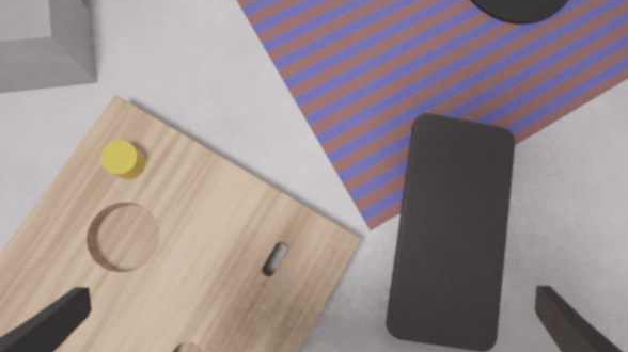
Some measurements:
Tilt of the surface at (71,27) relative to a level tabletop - 90 degrees
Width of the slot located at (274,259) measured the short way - 0.8 cm
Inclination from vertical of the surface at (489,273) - 90 degrees
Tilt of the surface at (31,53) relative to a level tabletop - 90 degrees
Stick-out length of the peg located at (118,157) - 2.0 cm
